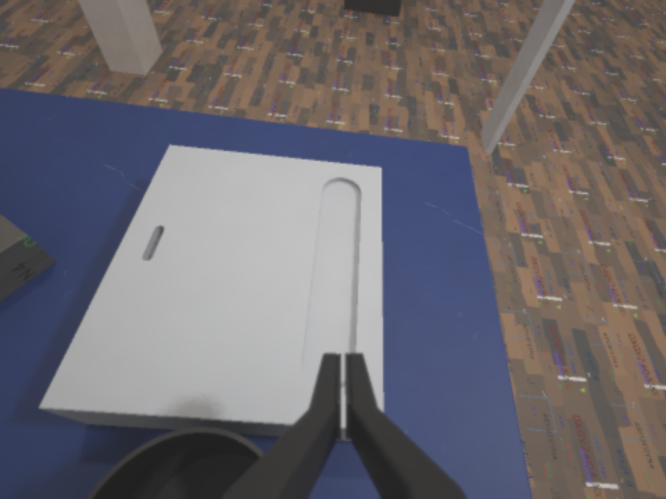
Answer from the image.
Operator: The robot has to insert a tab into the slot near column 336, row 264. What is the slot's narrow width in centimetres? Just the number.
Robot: 2.6
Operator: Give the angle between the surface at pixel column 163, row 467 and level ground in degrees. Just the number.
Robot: 87
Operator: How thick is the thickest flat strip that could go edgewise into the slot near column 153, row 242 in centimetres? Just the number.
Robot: 0.6
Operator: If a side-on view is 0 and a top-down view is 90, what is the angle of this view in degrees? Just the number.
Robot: 56
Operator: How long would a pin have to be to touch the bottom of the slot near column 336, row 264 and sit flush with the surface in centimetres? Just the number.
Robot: 0.4
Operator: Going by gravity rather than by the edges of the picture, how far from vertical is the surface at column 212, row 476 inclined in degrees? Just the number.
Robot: 90
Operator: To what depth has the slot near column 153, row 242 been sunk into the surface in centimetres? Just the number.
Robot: 0.7
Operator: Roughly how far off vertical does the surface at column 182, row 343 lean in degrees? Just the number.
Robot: 90
